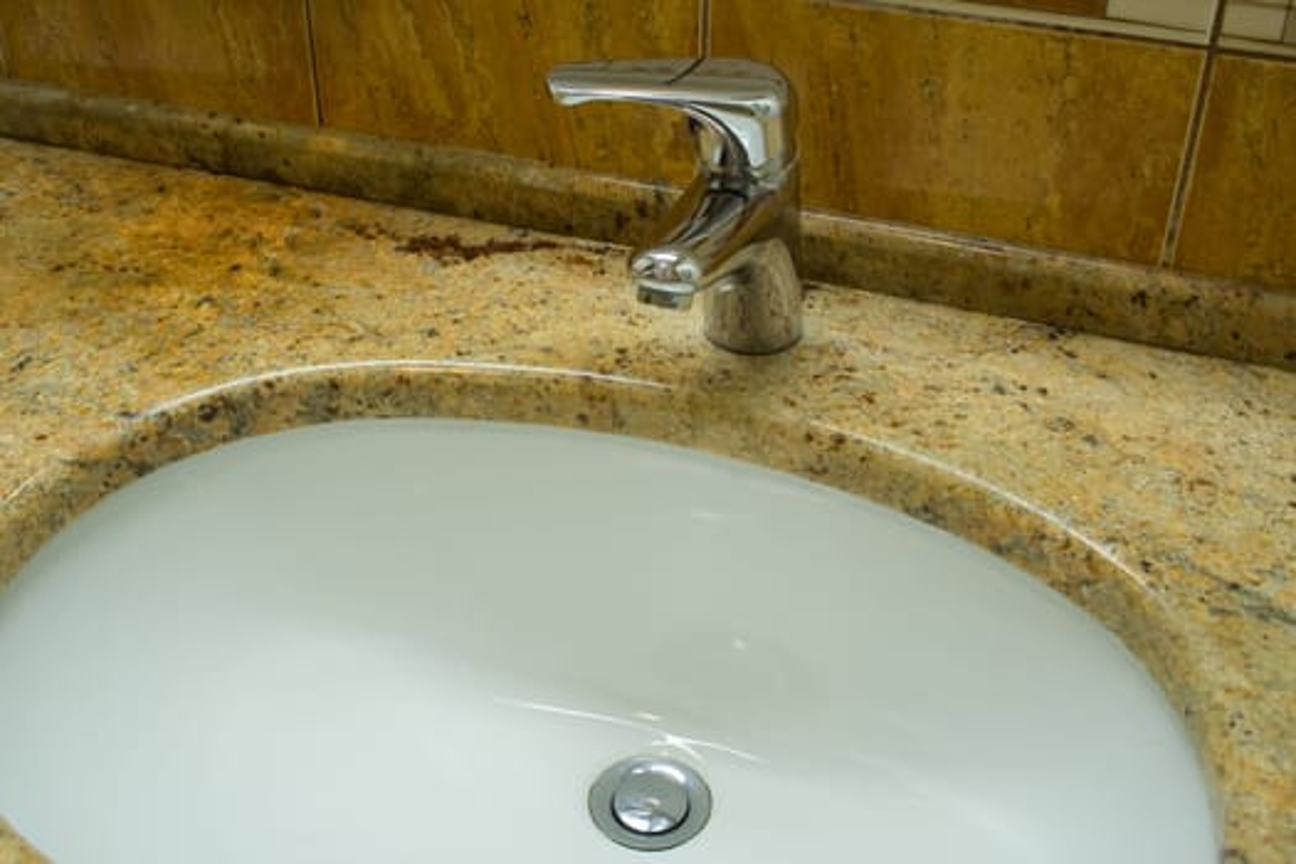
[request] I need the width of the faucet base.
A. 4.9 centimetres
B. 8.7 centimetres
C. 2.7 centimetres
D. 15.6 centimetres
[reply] A.
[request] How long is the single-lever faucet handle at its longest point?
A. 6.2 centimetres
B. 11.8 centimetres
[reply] B.
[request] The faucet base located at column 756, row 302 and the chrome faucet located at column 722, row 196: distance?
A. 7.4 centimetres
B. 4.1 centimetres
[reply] A.
